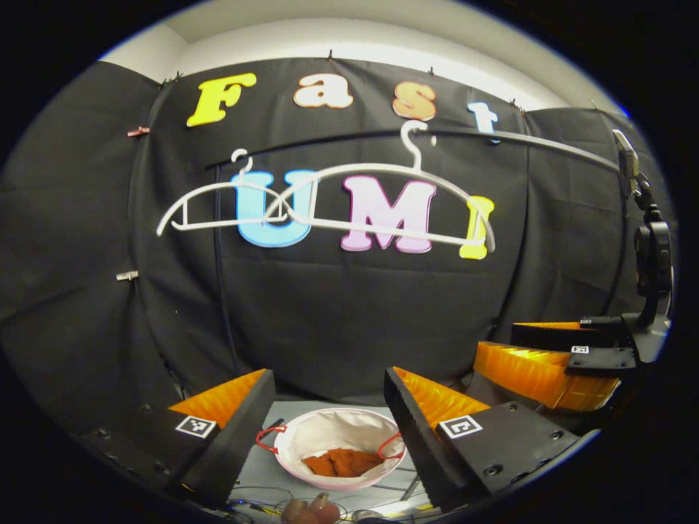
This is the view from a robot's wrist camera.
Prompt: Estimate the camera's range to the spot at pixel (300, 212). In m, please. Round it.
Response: 0.77 m

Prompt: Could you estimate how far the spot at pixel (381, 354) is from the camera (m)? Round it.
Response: 0.93 m

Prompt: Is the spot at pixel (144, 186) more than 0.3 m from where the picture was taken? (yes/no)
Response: Yes

